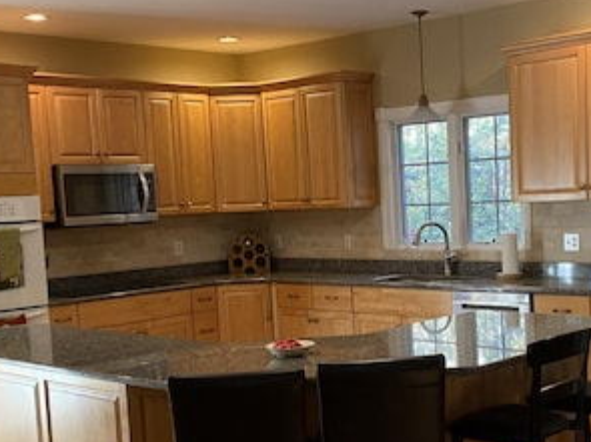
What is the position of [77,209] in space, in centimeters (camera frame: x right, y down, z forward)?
(-142, -7, 662)

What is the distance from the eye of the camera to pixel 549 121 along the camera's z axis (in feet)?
18.4

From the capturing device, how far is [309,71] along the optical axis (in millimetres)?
7476

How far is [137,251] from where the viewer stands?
24.2 ft

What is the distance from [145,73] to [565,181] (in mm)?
3391

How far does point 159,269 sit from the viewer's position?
7497mm

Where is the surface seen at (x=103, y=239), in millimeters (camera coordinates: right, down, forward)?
(-1365, 140, 7173)

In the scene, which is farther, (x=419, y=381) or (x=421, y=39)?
(x=421, y=39)

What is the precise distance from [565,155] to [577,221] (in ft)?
1.79

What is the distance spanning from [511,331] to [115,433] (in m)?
1.59

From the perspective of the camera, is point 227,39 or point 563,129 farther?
point 227,39

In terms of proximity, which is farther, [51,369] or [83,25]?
[83,25]

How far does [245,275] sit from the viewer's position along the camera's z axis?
759cm

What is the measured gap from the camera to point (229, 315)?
23.3 ft

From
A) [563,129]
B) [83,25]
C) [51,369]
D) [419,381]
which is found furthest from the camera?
[83,25]

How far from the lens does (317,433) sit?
326 centimetres

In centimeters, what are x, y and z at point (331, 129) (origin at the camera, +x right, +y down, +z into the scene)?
(27, -66, 698)

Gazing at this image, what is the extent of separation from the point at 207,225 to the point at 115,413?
14.3 ft

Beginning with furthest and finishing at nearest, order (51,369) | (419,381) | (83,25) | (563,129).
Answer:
1. (83,25)
2. (563,129)
3. (51,369)
4. (419,381)

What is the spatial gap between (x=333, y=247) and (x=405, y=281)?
120 cm

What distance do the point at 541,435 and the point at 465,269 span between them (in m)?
3.46

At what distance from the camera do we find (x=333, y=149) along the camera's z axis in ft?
22.9

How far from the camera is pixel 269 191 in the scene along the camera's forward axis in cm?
746
